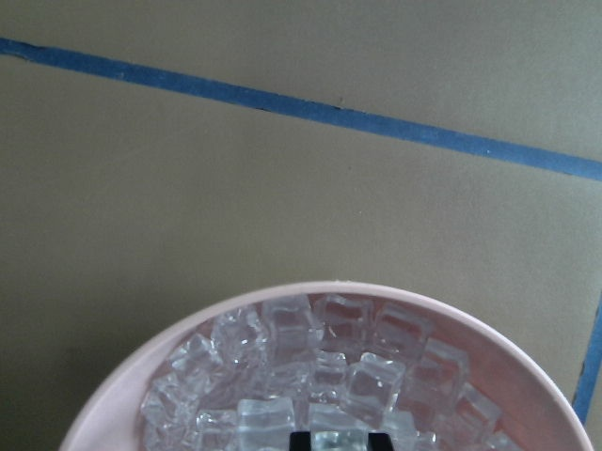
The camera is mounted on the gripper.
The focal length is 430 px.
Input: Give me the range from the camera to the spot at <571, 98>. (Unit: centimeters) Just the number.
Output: 23.8
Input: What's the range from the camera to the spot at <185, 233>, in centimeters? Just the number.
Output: 24.1
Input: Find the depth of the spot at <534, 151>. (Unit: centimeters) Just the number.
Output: 24.0
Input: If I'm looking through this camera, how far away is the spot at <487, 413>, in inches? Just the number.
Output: 7.8
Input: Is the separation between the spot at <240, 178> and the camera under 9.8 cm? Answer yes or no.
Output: No
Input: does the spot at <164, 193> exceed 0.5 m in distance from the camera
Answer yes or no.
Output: No
